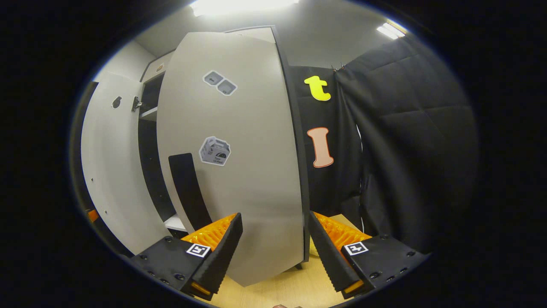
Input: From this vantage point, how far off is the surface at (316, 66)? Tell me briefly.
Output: About 940 millimetres.
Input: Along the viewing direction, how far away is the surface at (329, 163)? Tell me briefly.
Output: It's 897 millimetres away.
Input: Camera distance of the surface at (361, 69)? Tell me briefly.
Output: The depth is 625 millimetres.
